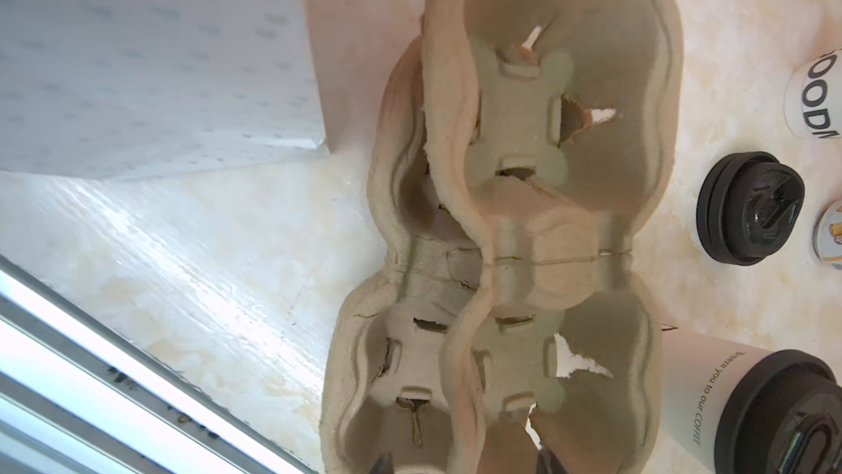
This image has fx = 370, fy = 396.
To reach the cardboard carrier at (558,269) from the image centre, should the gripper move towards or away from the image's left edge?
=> away from
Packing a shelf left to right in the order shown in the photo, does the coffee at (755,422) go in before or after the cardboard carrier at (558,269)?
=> after
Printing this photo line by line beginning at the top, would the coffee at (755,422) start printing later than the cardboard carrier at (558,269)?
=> yes
